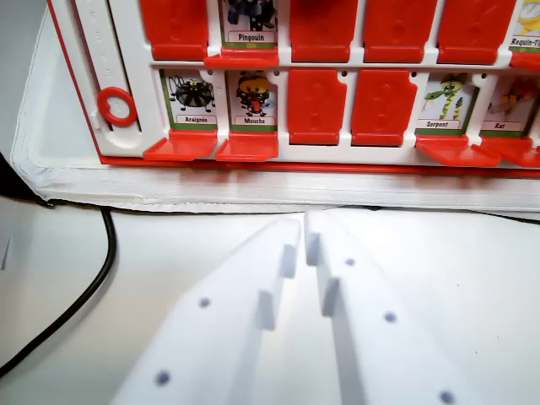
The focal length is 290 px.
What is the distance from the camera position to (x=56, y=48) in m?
0.20

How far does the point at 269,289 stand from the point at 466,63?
135 mm

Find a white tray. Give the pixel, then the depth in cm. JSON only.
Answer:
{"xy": [51, 160], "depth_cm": 17.8}

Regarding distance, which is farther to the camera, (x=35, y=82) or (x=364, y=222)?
(x=35, y=82)

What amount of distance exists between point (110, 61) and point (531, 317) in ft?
0.83

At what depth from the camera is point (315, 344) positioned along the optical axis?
0.16 meters

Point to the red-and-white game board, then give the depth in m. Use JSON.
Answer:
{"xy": [337, 156], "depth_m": 0.156}

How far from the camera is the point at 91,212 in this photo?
183 mm

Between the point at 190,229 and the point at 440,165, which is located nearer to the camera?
the point at 440,165

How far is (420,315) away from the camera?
0.16m

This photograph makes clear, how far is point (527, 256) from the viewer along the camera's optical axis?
0.537ft

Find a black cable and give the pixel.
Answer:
(96, 281)

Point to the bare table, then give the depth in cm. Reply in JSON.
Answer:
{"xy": [472, 270], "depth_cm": 16.3}

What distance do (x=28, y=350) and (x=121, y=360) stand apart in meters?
0.05

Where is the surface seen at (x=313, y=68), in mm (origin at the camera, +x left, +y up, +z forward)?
(-20, 57, 136)

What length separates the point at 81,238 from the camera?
178 mm

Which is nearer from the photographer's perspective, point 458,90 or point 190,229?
point 458,90

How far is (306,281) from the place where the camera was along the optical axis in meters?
0.17

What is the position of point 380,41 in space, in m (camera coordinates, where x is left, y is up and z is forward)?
(-0.048, 0.065, 0.128)

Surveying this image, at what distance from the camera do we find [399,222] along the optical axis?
0.17m

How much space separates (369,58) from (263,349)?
0.15 meters
